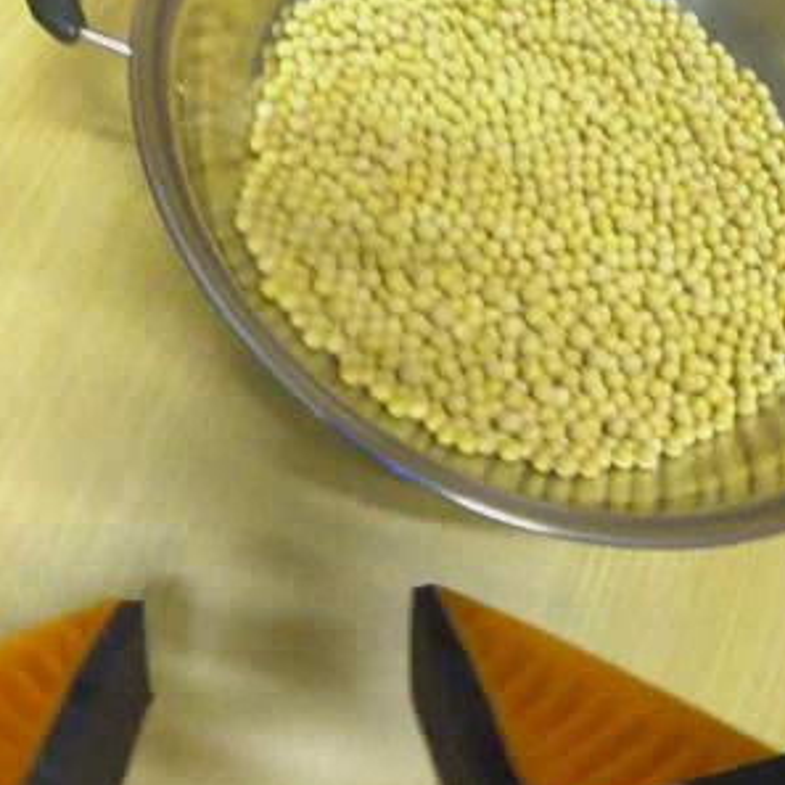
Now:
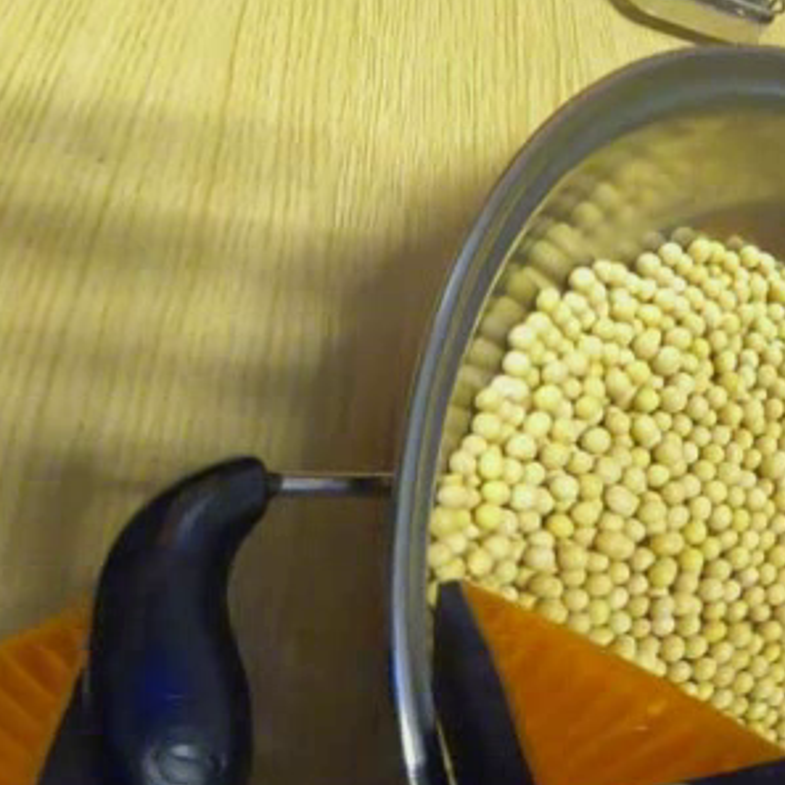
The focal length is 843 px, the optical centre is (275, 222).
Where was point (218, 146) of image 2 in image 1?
out of view
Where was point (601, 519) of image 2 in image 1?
[370, 74]
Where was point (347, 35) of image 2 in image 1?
out of view
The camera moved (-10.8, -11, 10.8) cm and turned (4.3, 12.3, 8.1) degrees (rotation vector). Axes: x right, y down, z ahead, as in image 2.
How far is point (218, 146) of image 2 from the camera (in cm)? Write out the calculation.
In image 1: out of view, so can't triangulate
Depth ≈ 22.1 cm
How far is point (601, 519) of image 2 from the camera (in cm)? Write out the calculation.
In image 1: (370, 74)
Lens distortion: too large to triangulate
Depth ≈ 16.9 cm
